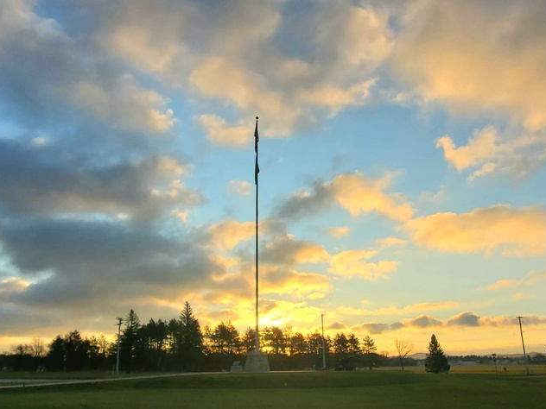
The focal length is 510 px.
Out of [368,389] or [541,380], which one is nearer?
[368,389]

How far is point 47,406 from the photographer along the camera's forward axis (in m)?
23.5

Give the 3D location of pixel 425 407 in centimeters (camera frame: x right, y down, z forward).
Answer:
(737, 981, 2421)

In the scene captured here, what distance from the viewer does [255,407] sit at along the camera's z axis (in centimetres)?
2362

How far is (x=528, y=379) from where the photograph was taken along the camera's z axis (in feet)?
173

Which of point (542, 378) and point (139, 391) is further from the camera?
point (542, 378)

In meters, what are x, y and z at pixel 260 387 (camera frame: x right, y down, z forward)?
(-0.86, 13.17, 36.46)

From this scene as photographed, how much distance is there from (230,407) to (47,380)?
35.4 metres

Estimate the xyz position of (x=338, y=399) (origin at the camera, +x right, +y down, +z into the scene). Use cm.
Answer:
(363, 1081, 2793)

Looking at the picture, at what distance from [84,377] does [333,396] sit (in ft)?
131

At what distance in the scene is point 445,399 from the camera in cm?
2829

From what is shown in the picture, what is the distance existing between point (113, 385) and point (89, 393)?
22.0 ft

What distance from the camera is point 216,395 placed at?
30643 millimetres

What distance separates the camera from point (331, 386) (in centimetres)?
3743

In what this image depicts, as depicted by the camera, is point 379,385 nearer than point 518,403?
No

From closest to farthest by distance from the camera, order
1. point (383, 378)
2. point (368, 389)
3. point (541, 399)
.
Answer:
point (541, 399) < point (368, 389) < point (383, 378)

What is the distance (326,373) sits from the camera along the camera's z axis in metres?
47.1

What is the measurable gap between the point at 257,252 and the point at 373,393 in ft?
77.9

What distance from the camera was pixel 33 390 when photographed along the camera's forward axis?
36454 millimetres

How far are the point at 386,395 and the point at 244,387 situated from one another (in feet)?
35.5

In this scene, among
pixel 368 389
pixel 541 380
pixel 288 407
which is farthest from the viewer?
pixel 541 380

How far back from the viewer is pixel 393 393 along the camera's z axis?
31.4 meters

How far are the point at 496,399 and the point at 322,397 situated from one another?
10.3 meters
